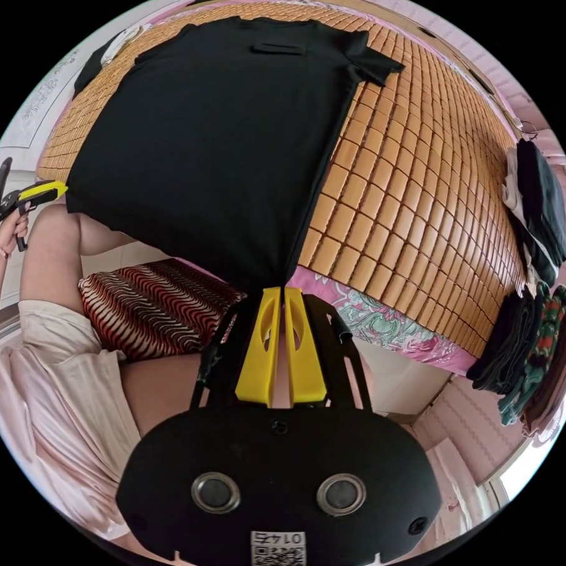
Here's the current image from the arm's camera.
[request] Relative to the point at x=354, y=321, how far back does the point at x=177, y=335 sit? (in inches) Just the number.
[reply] 2.2
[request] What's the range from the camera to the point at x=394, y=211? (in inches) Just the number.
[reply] 7.2
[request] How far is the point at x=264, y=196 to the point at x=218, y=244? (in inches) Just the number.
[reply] 3.0
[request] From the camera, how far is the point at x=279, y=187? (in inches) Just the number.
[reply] 7.0
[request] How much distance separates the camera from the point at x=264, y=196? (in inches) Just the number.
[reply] 7.1
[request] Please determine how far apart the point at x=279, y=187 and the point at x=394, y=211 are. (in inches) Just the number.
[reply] 5.6
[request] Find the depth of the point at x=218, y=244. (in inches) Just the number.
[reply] 7.7
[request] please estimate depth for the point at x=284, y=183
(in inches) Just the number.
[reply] 7.0
